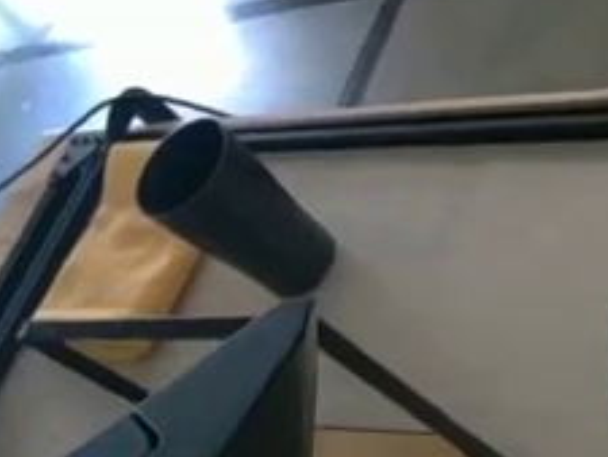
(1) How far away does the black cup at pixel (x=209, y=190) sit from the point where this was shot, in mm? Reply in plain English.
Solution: Looks like 538 mm.
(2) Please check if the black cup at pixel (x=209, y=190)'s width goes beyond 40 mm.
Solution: yes
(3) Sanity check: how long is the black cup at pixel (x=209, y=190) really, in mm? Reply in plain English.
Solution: close to 146 mm
